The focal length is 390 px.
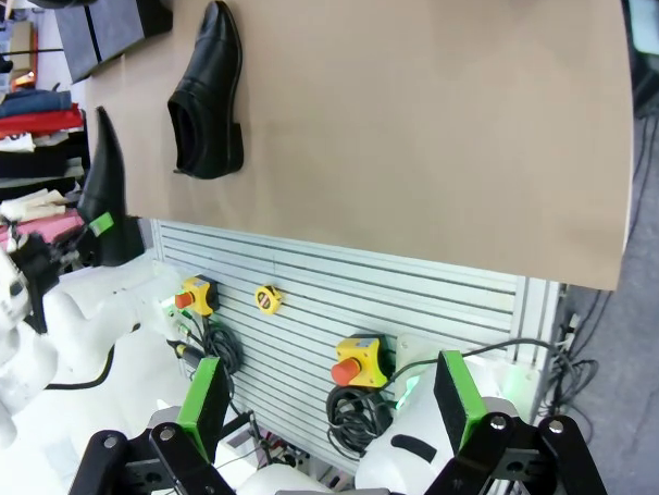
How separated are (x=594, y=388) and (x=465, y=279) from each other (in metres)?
0.994

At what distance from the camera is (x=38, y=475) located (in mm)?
1435

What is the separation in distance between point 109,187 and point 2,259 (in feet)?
0.717

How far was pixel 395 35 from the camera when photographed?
1.269 ft

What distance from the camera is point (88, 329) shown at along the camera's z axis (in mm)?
804

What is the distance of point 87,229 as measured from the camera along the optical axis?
539 millimetres

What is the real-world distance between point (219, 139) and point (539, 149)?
41.0 centimetres

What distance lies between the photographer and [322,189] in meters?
0.508

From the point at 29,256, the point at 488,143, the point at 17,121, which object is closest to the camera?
the point at 488,143

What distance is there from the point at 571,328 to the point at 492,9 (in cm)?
107.2

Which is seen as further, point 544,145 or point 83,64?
point 83,64

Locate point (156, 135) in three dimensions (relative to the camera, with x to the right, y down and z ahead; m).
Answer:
(-0.349, -0.226, 0.724)

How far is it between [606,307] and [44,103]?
7.944 feet

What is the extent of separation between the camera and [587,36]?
0.886ft

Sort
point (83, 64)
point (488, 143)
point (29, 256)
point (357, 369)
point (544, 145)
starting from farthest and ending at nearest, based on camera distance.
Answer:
1. point (83, 64)
2. point (357, 369)
3. point (29, 256)
4. point (488, 143)
5. point (544, 145)

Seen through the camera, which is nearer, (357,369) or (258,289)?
(357,369)

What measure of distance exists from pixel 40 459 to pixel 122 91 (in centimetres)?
193.8

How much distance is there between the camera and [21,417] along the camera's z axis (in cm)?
140.9

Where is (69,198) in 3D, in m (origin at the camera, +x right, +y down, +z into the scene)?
(-1.302, -0.246, 1.672)

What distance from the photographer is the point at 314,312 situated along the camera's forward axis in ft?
2.535

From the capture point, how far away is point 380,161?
0.446m

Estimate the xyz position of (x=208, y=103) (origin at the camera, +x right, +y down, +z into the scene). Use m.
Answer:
(-0.166, -0.197, 0.501)

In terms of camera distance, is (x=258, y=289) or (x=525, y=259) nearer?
(x=525, y=259)
